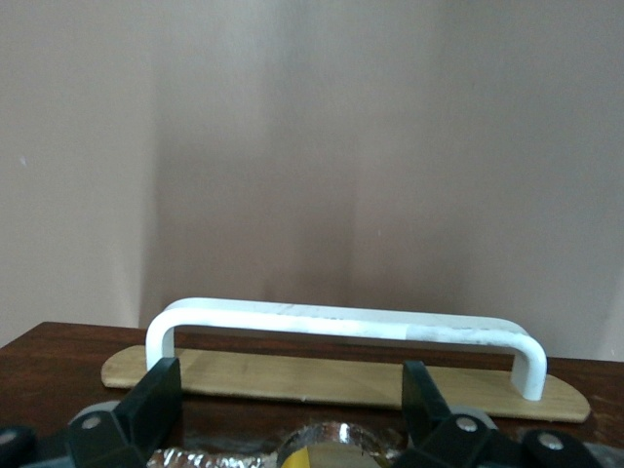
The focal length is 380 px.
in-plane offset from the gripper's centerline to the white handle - 4 cm right, then 2 cm up.
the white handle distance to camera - 17 cm.
